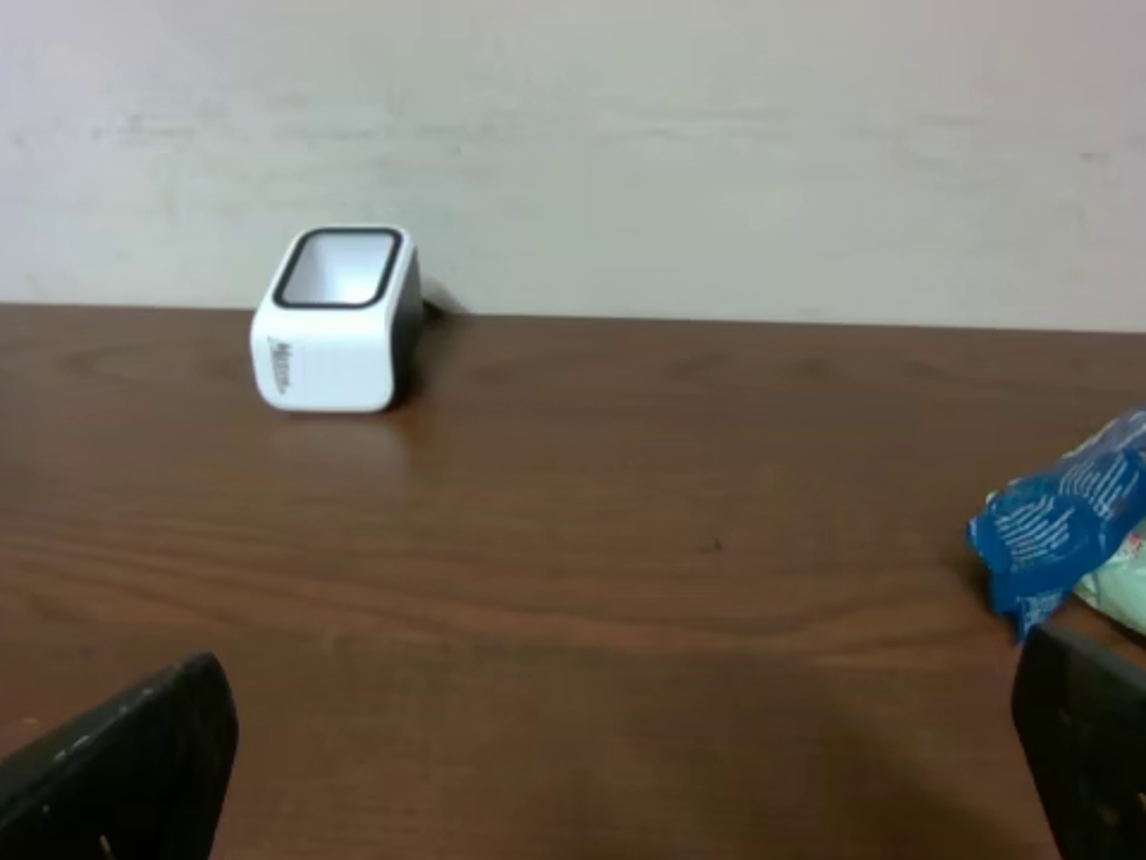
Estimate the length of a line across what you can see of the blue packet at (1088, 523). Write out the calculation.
Physical span ~ 4.4 cm
Edge pixels: (1039, 472), (1116, 551)
Apparent span = sqrt((1116 - 1039)**2 + (551 - 472)**2) = 110 px
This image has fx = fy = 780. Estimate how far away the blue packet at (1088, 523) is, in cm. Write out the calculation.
Depth = focal length * physical span / apparent span = 780 * 4.4 / 110 = 31.2 cm
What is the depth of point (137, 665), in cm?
31.5
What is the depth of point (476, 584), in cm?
35.6
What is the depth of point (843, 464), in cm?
43.7
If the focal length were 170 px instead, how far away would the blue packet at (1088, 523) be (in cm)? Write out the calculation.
Depth = focal length * physical span / apparent span = 170 * 4.4 / 110 = 6.8 cm
